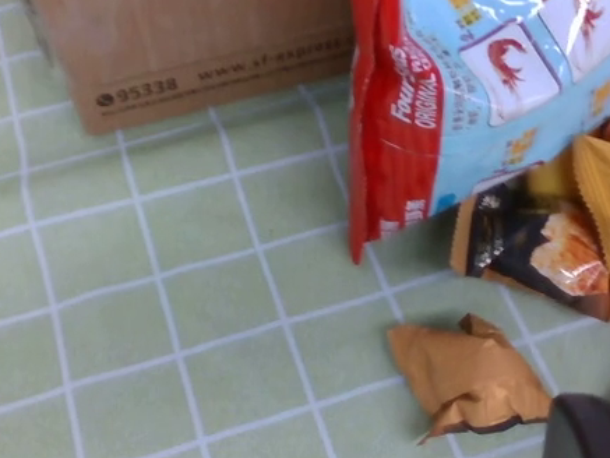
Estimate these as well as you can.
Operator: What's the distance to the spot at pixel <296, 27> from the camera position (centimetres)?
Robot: About 39.7 centimetres.
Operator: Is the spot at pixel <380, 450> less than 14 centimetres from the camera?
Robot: no
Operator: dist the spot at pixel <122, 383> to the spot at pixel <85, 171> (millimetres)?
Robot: Close to 113 millimetres.
